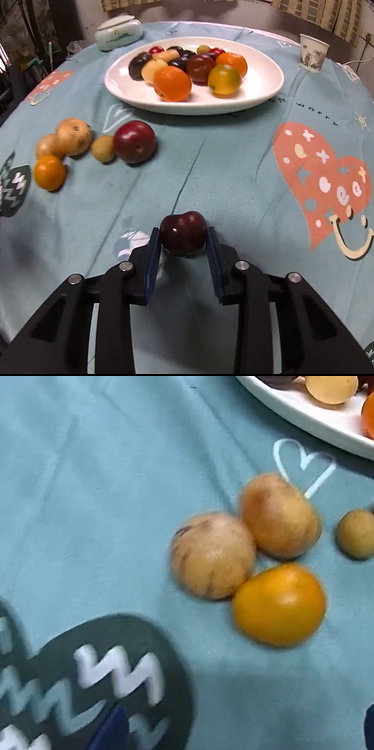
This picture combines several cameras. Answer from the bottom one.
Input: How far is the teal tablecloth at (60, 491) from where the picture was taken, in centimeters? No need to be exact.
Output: ~21 cm
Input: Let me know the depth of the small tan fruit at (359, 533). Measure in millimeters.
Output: ~189 mm
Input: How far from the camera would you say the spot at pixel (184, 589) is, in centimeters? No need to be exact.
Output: ~18 cm
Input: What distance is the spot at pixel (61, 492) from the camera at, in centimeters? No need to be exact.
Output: ~21 cm
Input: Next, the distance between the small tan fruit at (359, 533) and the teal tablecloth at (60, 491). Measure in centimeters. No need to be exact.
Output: ~17 cm
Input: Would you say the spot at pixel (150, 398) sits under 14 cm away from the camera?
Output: nope
